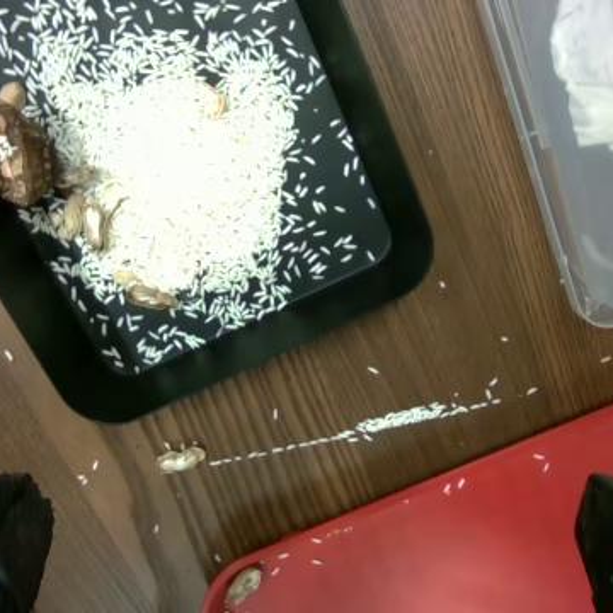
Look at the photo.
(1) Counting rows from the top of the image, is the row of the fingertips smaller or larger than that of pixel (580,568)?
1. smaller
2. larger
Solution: 1.
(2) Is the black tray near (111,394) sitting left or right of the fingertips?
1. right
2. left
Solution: 2.
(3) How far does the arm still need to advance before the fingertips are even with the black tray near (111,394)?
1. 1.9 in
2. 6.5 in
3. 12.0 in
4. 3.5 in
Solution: 2.
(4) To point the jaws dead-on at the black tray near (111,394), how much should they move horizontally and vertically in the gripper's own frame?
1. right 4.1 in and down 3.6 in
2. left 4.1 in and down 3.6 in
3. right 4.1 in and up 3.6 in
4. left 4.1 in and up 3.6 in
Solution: 2.
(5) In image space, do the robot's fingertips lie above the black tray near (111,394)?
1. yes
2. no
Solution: 2.
